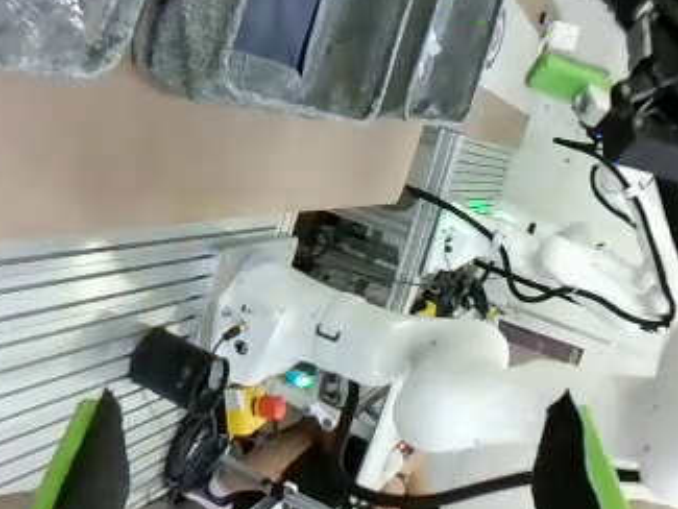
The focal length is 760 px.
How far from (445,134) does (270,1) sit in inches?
57.89

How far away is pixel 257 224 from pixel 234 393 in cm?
25.9

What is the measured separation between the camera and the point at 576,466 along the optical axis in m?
0.126

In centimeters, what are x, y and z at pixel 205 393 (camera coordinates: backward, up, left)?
(-94.7, -17.8, 16.9)

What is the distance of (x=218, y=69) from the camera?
474 mm

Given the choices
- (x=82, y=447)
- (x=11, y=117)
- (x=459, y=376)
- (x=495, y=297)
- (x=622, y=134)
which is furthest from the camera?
(x=495, y=297)

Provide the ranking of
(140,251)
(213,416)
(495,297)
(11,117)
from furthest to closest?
(495,297), (213,416), (140,251), (11,117)

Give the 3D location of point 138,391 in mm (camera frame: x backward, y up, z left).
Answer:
(-961, -181, 261)

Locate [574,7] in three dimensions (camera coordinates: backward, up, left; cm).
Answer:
(-340.3, 117.7, -114.7)

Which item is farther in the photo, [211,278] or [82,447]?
[211,278]

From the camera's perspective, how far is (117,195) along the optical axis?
548mm

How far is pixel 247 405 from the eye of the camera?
3.754 ft

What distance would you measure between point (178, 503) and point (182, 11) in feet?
2.916

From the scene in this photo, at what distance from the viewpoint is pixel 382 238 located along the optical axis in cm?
223.0

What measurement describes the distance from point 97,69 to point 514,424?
0.704 meters

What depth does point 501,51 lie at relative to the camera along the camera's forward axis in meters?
2.196

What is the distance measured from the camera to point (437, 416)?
92.6cm

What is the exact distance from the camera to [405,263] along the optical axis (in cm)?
215.4

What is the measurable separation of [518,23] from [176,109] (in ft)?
6.325

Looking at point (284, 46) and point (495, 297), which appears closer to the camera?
point (284, 46)

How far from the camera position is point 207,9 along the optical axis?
1.548 feet

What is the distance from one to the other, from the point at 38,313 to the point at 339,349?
42.8 cm

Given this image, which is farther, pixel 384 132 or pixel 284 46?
pixel 384 132
